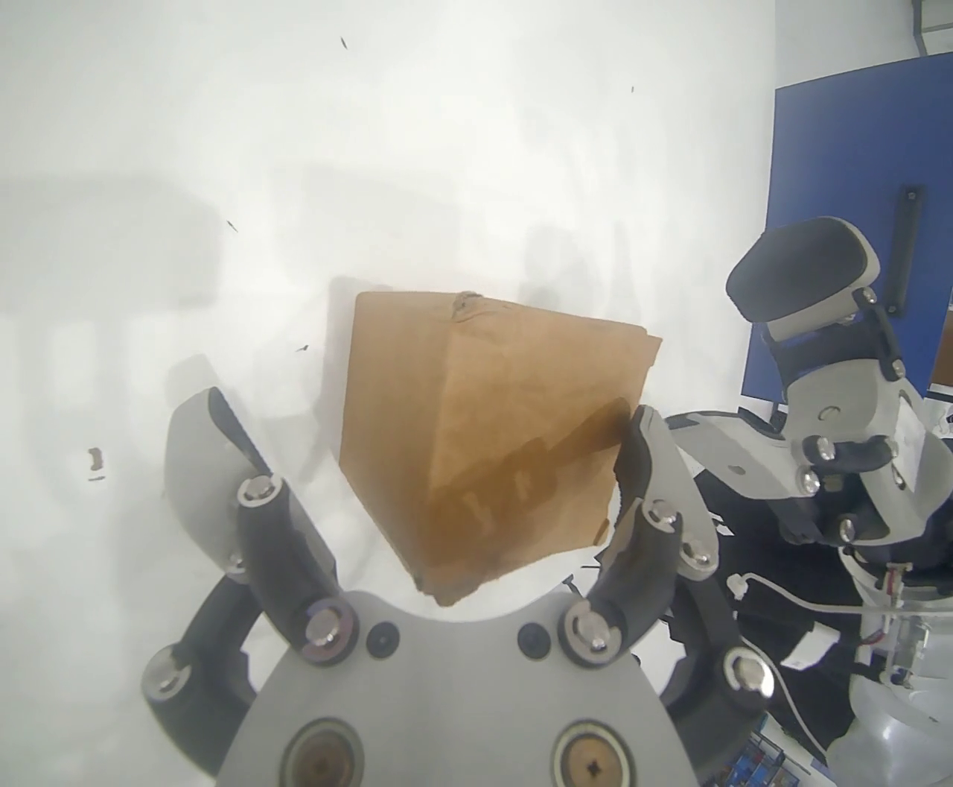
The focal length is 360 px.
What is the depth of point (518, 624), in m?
0.061
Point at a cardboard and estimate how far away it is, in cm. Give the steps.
Position in the image: (488, 416)
Edges: (452, 603), (511, 303)
Apparent span = sqrt((511 - 452)^2 + (603 - 303)^2) = 306 px
True span: about 8.6 cm
Distance from the camera = focal length * true span / apparent span = 360 * 8.6 / 306 = 10.1 cm
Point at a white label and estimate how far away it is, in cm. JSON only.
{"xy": [822, 638], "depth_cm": 14.8}
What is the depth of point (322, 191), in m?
0.130
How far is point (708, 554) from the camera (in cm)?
8.0
